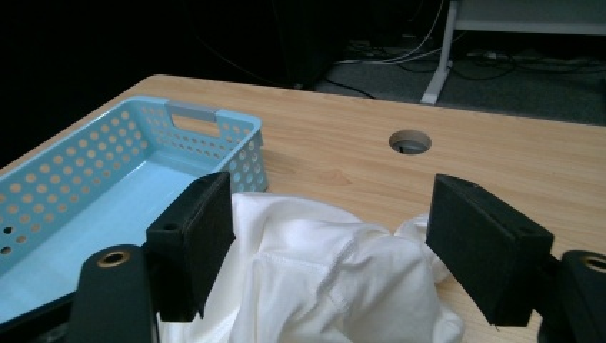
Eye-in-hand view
I'd like to know which is nearer the camera: the surface at (113, 157) or the surface at (582, 115).
=> the surface at (113, 157)
What's the z-distance of the surface at (435, 150) from the camera? Report lengths in centimetres. No need to be exact.
=> 37 cm
What distance is the surface at (287, 275) from the camera at? Report lengths in centimetres. No need to be exact.
=> 17 cm
Which sits further from the lens, the surface at (265, 293) or the surface at (498, 207)?
=> the surface at (265, 293)
